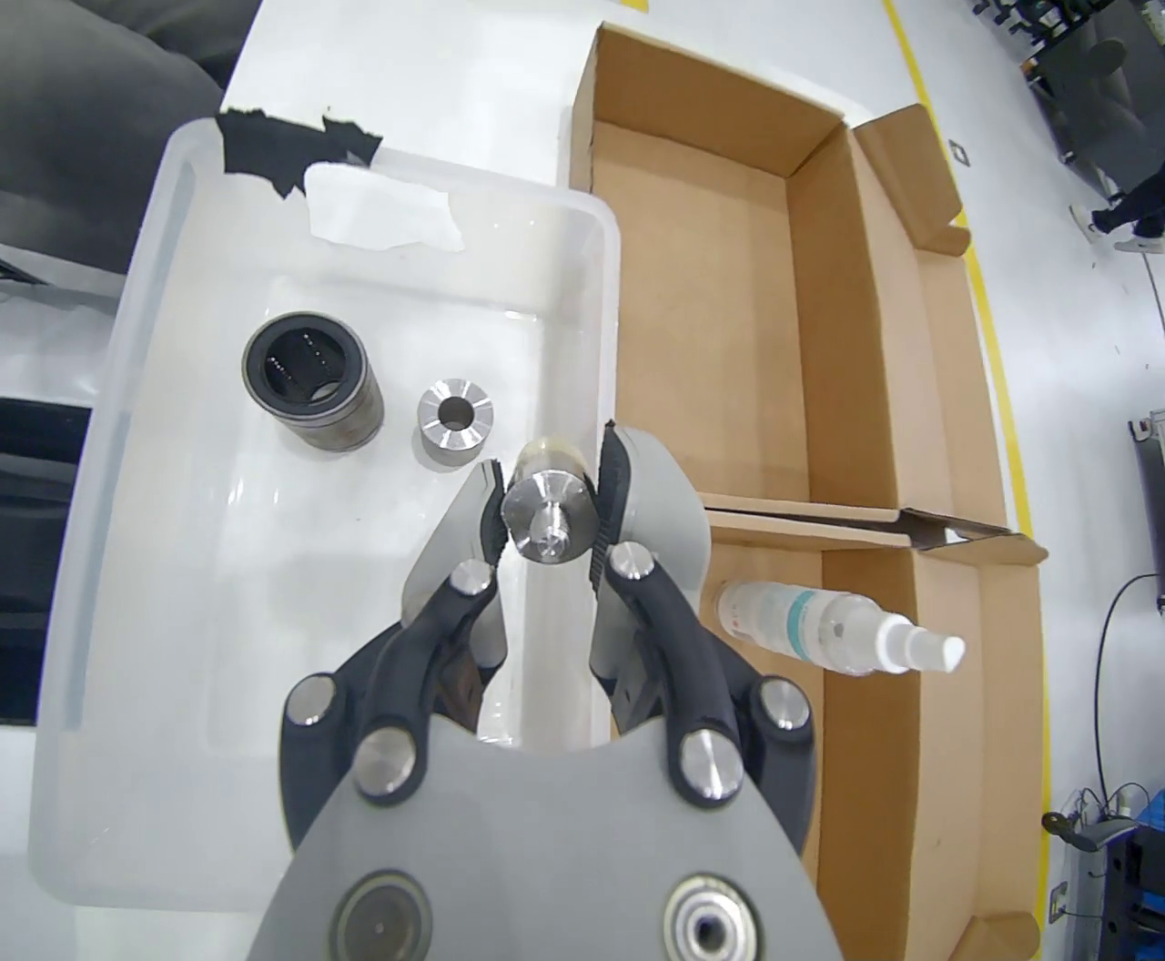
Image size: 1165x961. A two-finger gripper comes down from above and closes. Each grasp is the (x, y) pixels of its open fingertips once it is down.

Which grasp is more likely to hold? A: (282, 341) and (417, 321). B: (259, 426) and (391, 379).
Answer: B

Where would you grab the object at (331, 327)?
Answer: [[252, 428], [384, 349]]

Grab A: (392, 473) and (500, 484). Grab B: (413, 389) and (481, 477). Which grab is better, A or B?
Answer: B

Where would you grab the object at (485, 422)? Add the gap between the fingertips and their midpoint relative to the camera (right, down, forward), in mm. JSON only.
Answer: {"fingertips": [[400, 421], [504, 436]], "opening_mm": 59, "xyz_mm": [-69, -19, 252]}

